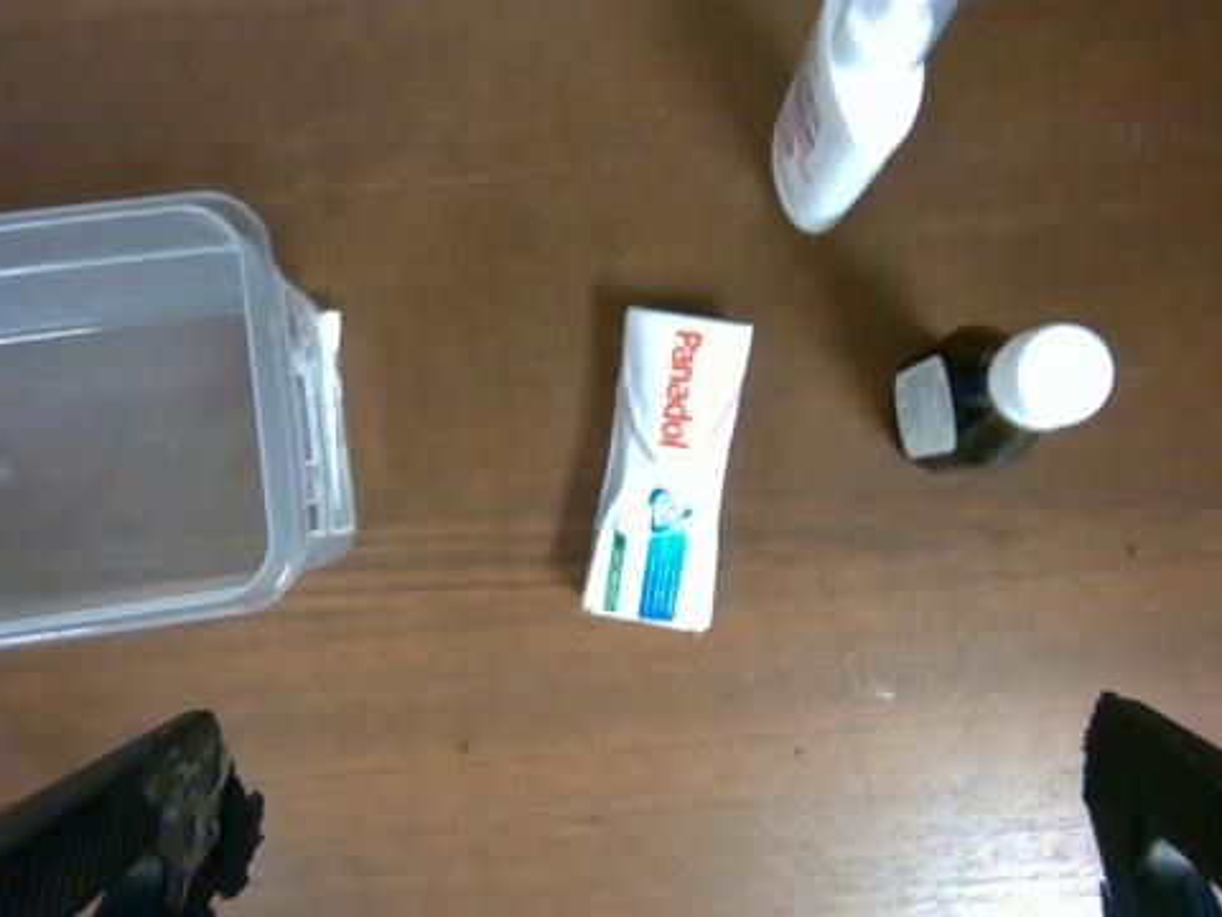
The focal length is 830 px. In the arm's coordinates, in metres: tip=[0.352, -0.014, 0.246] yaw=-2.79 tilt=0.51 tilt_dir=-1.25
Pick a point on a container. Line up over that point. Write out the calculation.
Container: pixel (85, 441)
Where the gripper would land: (616, 596)
Gap right in the picture: about -0.227 m
Gap up in the picture: about 0.061 m
Picture right, in the arm's axes = (cos(yaw), sin(yaw)) = (cos(-2.79), sin(-2.79)) = (-0.939, -0.344)
Picture up, in the arm's axes = (-sin(yaw), cos(yaw)) = (0.344, -0.939)
Move = gap right * picture right + gap up * picture up = -0.227 * (-0.939, -0.344) + 0.061 * (0.344, -0.939) = (0.234, 0.021) m
New position = tip + move = (0.352, -0.014) + (0.234, 0.021) = (0.586, 0.007) m
Distance to move = sqrt(0.234^2 + 0.021^2) = 0.235 m
Lined up before moving (within 0.02 m)? 0.235 >= 0.02, so no
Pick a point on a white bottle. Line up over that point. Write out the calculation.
White bottle: pixel (849, 113)
Where the gripper would land: (616, 596)
Gap right in the picture: about 0.074 m
Gap up in the picture: about 0.159 m
Picture right, in the arm's axes = (cos(yaw), sin(yaw)) = (cos(-2.79), sin(-2.79)) = (-0.939, -0.344)
Picture up, in the arm's axes = (-sin(yaw), cos(yaw)) = (0.344, -0.939)
Move = gap right * picture right + gap up * picture up = 0.074 * (-0.939, -0.344) + 0.159 * (0.344, -0.939) = (-0.015, -0.175) m
New position = tip + move = (0.352, -0.014) + (-0.015, -0.175) = (0.337, -0.189) m
Distance to move = sqrt((-0.015)^2 + (-0.175)^2) = 0.176 m
Lined up before moving (within 0.02 m)? 0.176 >= 0.02, so no
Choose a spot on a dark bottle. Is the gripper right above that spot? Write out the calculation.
Dark bottle: pixel (996, 390)
Where the gripper would land: (616, 596)
Gap right in the picture: about 0.119 m
Gap up in the picture: about 0.068 m
Picture right, in the arm's axes = (cos(yaw), sin(yaw)) = (cos(-2.79), sin(-2.79)) = (-0.939, -0.344)
Picture up, in the arm's axes = (-sin(yaw), cos(yaw)) = (0.344, -0.939)
Move = gap right * picture right + gap up * picture up = 0.119 * (-0.939, -0.344) + 0.068 * (0.344, -0.939) = (-0.088, -0.105) m
New position = tip + move = (0.352, -0.014) + (-0.088, -0.105) = (0.264, -0.119) m
Distance to move = sqrt((-0.088)^2 + (-0.105)^2) = 0.137 m
Lined up (within 0.02 m)? 0.137 >= 0.02, so no
